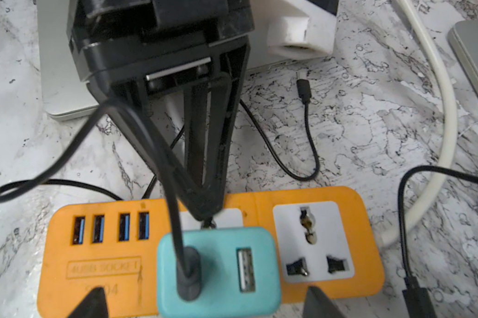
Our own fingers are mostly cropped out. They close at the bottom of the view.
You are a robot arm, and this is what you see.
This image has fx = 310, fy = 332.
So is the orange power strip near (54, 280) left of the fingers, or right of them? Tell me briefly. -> Should be left.
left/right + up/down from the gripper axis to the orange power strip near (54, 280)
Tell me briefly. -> Go 7.0 centimetres left and 2.9 centimetres down.
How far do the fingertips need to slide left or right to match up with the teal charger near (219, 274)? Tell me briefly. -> Maybe 0.3 centimetres right.
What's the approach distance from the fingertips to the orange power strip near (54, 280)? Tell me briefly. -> The orange power strip near (54, 280): 3.3 centimetres.
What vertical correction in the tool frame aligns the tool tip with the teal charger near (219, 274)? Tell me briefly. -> The teal charger near (219, 274) is 0.5 centimetres up.
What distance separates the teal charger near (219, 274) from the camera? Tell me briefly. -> I'd estimate 10.0 centimetres.
